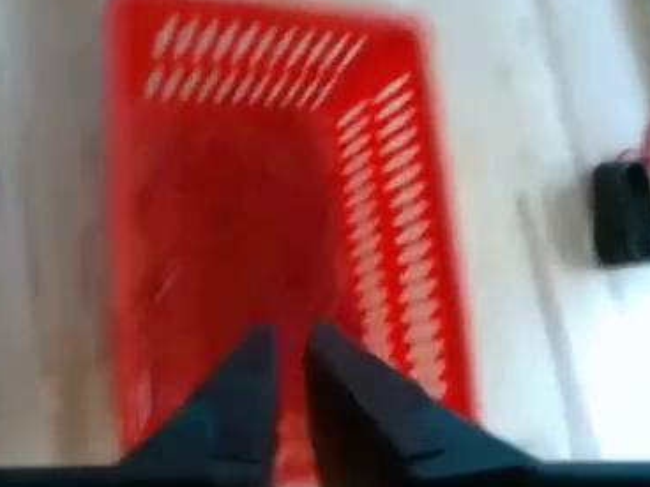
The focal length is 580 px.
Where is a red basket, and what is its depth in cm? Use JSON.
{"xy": [281, 228], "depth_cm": 22.9}
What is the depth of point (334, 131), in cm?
24.3
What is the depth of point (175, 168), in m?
0.222
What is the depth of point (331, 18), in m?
0.195
